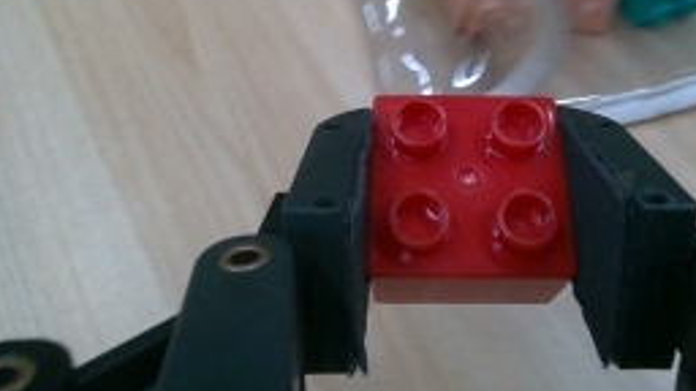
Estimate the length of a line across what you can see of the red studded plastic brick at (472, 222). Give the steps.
Real span ≈ 3.4 cm
Edge pixels: (471, 300), (474, 99)
Span in the image = √((474 - 471)² + (300 - 99)²) = 201 px
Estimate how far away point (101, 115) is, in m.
0.200
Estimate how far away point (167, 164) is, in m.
0.191
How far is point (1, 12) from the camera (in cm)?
22.0
